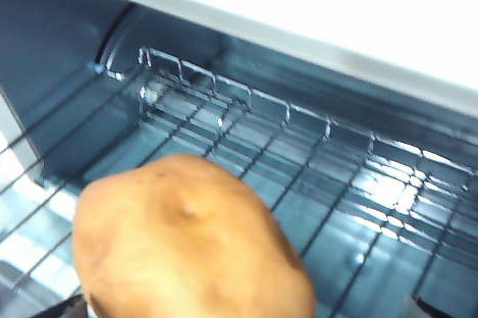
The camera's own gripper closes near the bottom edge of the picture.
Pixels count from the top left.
Question: how far to strafe and how far to raise or lower to aim at the potato
Give it in cm. Use signs: + is right and down.
Answer: [-1, -2]

Question: Under 10 cm from my fingertips to the rack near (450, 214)?
Answer: No

